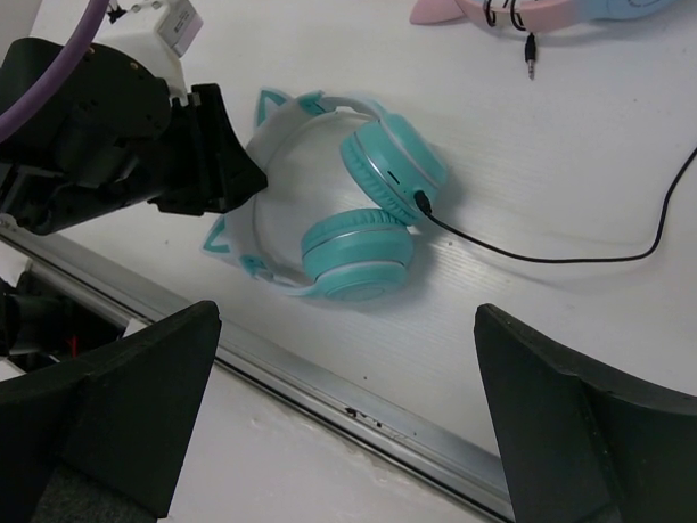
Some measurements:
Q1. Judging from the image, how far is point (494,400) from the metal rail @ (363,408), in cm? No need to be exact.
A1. 26cm.

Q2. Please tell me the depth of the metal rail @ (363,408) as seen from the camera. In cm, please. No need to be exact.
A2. 37cm.

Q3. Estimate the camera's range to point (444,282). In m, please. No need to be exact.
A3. 0.35m.

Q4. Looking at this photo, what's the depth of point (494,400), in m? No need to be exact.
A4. 0.13m.

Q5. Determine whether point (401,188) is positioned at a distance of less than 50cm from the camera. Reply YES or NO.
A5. YES.

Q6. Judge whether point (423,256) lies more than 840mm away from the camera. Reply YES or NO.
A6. NO.

